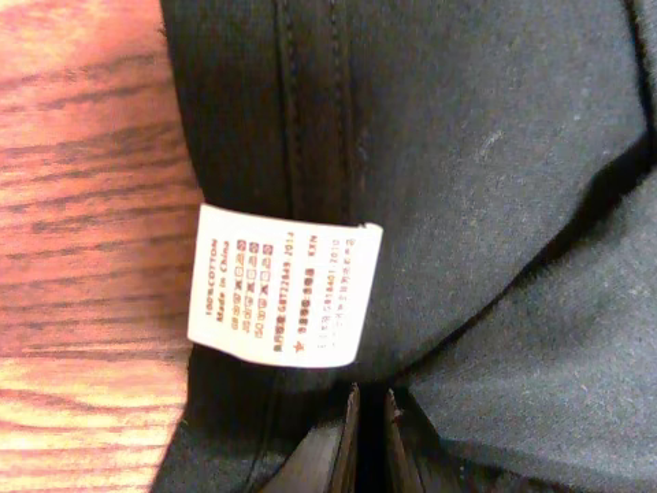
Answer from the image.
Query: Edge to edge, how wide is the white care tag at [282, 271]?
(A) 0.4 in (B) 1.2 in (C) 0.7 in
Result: B
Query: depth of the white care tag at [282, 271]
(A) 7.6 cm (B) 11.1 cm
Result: A
